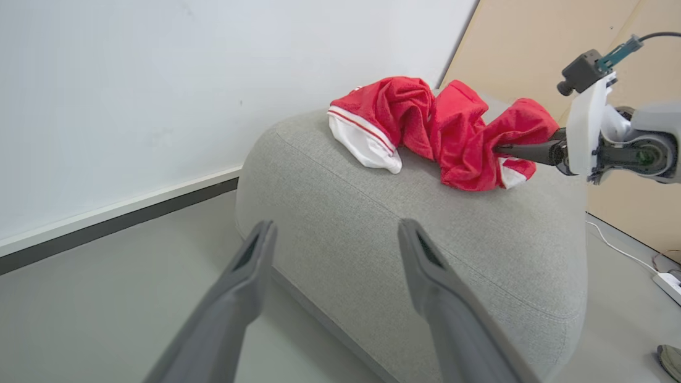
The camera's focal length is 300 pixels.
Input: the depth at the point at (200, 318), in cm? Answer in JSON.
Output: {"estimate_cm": 6.7}
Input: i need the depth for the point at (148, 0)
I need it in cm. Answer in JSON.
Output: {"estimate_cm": 46.4}
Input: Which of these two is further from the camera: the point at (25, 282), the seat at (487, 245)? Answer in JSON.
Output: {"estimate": "point at (25, 282)"}
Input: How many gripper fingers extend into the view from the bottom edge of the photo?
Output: Two gripper fingers extend into the view from the bottom edge.
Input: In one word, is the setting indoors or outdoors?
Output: Indoors
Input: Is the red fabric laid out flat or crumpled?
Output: The red fabric is crumpled.
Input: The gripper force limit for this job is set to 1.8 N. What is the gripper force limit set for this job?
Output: 1.8 N
